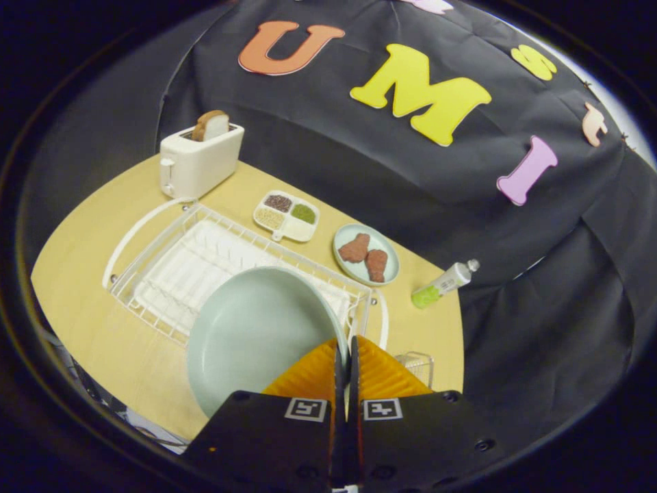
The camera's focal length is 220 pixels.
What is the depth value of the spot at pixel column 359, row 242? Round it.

It's 63 cm away.

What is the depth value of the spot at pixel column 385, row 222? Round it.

It's 80 cm away.

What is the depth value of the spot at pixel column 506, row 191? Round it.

It's 56 cm away.

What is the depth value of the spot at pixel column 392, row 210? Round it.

It's 76 cm away.

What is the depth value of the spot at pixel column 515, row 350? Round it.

It's 56 cm away.

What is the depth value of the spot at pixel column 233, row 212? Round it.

It's 53 cm away.

